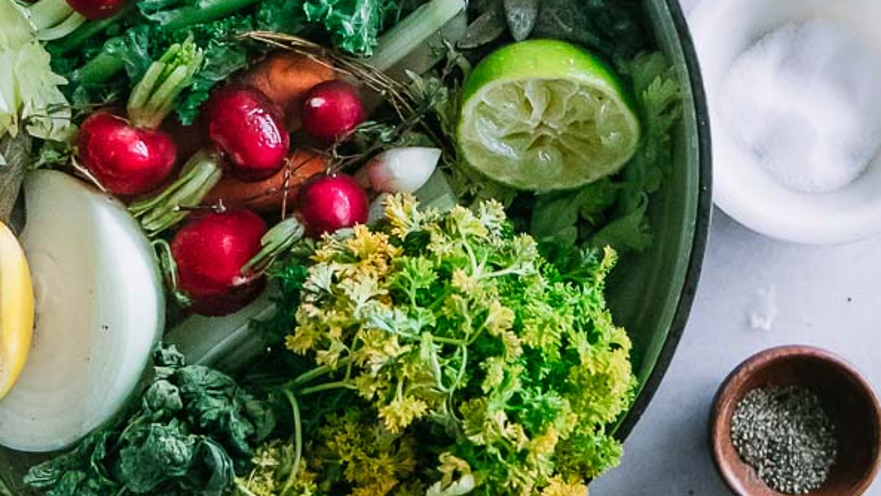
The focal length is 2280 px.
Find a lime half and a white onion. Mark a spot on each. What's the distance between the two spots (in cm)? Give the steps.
Lime half: pixel (545, 118), depth ≈ 67.0 cm
White onion: pixel (79, 317), depth ≈ 67.3 cm
Difference in the image plane ≈ 14.9 cm
Depth difference = 67.3 − 67.0 = 0.3 cm
Total distance = √(difference in the image plane² + depth difference²) = √(14.9² + 0.3²) = 14.9 cm
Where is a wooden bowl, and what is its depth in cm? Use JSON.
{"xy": [841, 410], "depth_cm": 69.7}
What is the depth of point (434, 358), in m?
0.614
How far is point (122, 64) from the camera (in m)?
0.689
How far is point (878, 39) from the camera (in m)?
0.700
